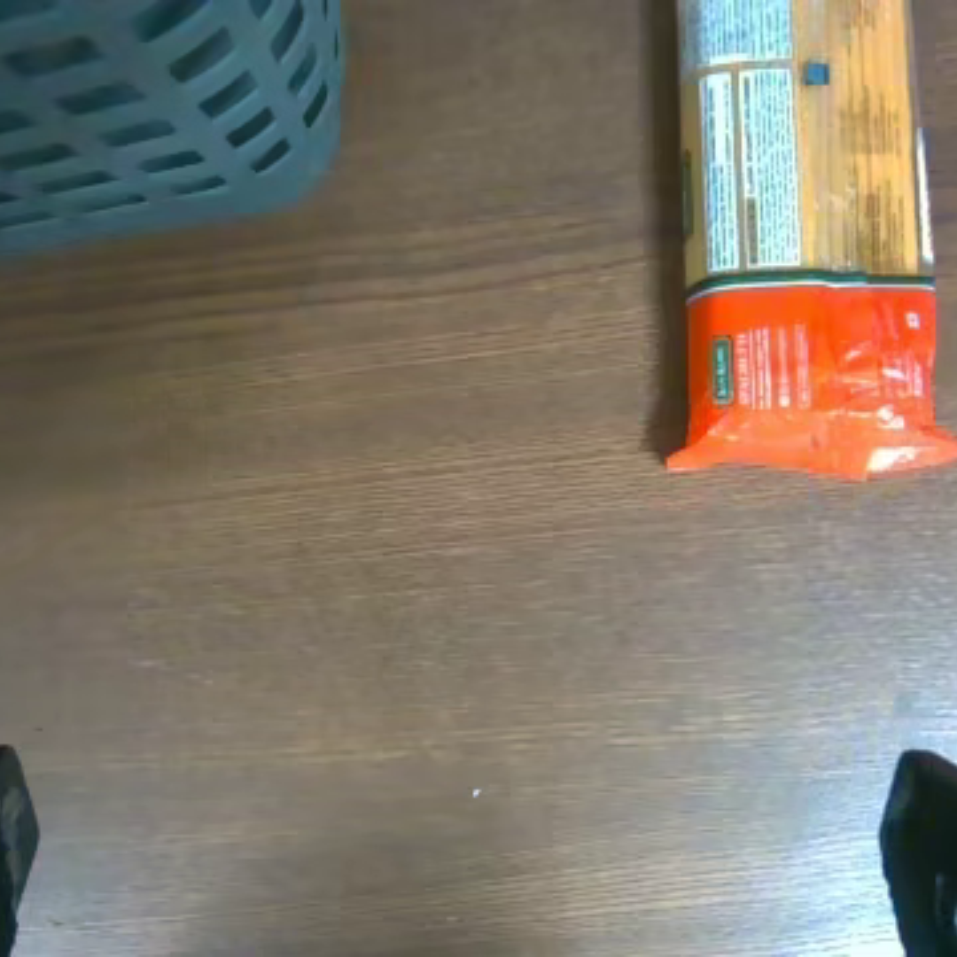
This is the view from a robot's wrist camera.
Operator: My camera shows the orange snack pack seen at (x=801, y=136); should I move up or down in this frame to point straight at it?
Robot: up
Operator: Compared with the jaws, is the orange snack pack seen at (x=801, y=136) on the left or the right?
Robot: right
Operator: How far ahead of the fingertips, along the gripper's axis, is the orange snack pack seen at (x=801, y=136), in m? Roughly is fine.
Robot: roughly 0.26 m
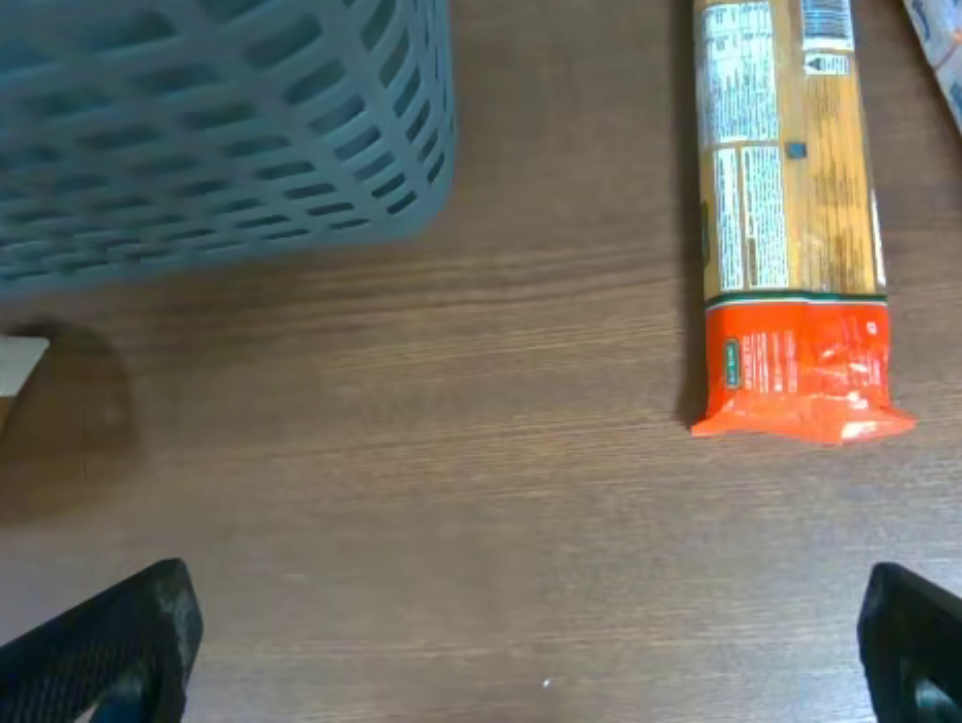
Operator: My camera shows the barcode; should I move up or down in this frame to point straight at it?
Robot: up
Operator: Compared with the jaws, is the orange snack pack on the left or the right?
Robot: right
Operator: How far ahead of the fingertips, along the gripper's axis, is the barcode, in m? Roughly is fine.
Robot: roughly 0.32 m
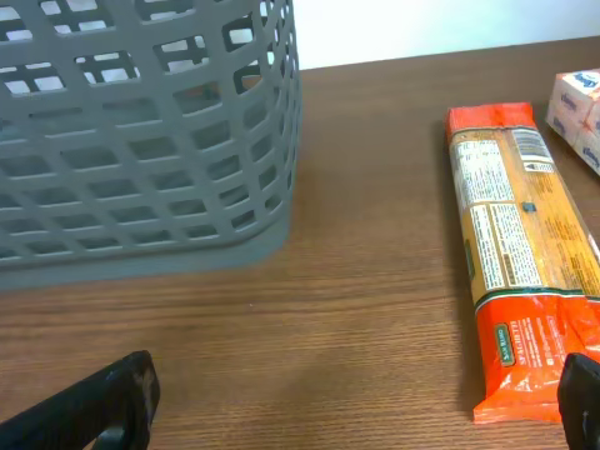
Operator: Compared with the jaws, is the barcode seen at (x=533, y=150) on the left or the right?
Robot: right
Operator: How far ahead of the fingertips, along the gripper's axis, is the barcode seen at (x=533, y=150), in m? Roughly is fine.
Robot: roughly 0.26 m
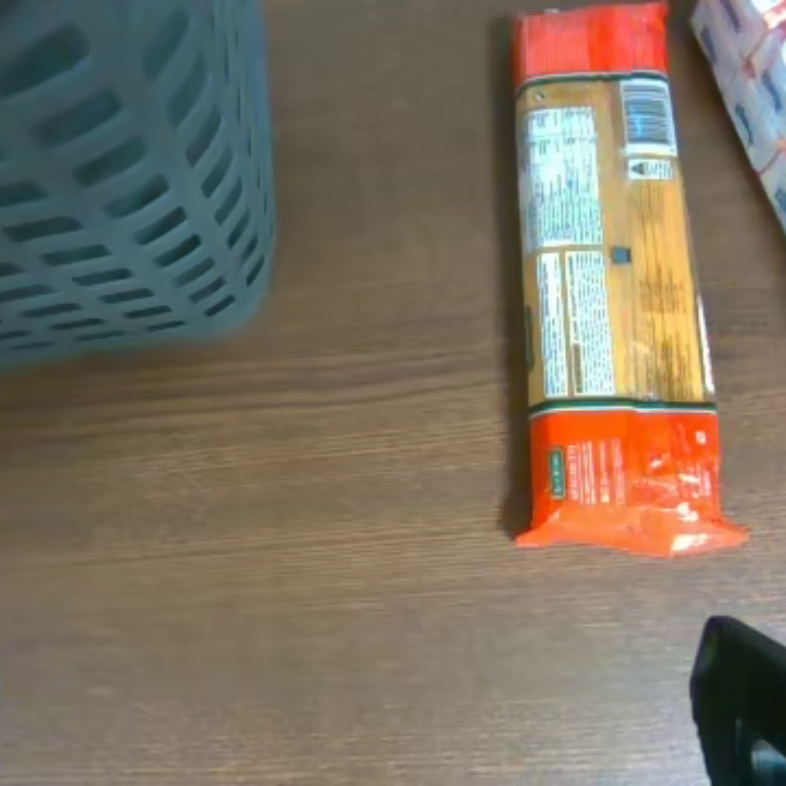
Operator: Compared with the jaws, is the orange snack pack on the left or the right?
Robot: right
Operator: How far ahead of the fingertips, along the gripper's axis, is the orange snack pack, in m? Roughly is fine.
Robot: roughly 0.21 m
